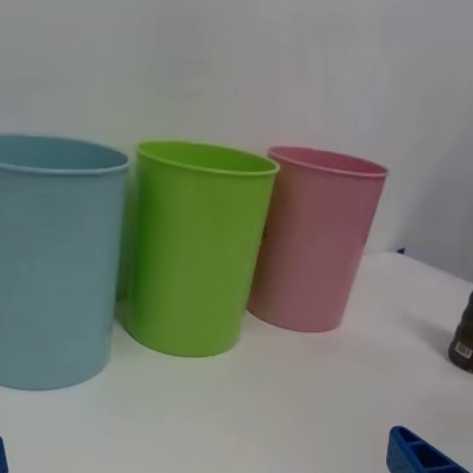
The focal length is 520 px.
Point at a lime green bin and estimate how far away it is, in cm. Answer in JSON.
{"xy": [197, 233], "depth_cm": 52.8}
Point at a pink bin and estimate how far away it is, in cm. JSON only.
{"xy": [318, 224], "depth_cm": 62.1}
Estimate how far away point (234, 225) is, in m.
0.534
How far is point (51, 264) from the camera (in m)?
0.444
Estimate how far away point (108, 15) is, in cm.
52.5
